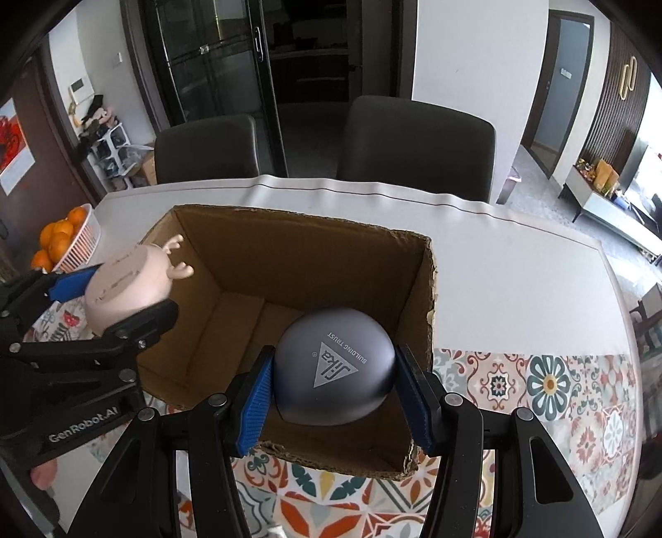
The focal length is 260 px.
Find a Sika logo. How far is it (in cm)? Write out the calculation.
Position in the image: (333, 368)
Edges: (317, 364), (357, 371)
Size in pixels = √((357 − 317)² + (371 − 364)²) = 41 px
Physical size ≈ 1.6 cm
Depth = focal length × physical size ÷ size in pixels = 260 × 1.6 ÷ 41 = 10.1 cm
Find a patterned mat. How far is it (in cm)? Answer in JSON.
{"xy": [538, 385], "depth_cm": 23.1}
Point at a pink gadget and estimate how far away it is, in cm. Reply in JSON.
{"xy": [128, 290], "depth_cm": 10.5}
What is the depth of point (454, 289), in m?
0.32
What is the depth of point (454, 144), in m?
0.49
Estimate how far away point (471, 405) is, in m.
0.07
